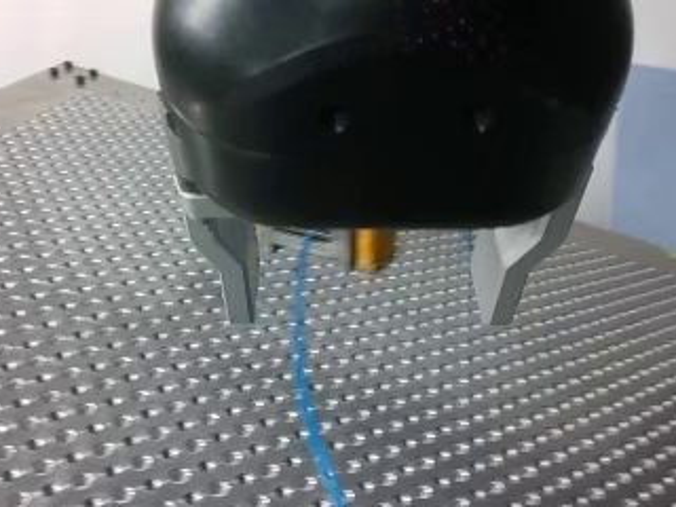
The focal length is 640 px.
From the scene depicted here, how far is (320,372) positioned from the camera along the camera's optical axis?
0.400 m

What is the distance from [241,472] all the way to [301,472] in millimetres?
31

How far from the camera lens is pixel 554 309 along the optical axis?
54.1cm

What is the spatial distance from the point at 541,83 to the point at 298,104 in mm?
32

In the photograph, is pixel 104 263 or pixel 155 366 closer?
pixel 155 366

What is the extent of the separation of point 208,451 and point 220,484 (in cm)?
2.1

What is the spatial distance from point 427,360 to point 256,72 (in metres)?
0.376

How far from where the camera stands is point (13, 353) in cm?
34.9

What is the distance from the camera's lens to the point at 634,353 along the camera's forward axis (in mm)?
514

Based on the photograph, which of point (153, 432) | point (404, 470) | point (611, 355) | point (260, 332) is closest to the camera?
point (153, 432)

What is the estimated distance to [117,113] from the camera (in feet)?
2.151

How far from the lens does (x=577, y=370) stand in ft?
1.552

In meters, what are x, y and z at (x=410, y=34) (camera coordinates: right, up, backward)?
(0.009, 0.027, -0.079)

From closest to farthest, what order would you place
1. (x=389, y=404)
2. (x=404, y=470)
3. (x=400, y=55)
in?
(x=400, y=55) → (x=404, y=470) → (x=389, y=404)

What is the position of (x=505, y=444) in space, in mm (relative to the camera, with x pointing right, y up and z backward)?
(101, -115, -388)

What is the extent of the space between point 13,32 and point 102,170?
2.795 feet

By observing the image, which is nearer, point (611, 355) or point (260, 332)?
point (260, 332)

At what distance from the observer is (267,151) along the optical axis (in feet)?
0.296

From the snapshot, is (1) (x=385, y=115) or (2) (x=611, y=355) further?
(2) (x=611, y=355)

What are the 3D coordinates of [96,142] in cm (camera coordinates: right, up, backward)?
(-22.3, 10.2, -58.9)

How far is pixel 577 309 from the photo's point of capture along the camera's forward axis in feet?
1.806

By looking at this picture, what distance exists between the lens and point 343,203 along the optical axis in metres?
0.098

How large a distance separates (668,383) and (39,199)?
495 millimetres
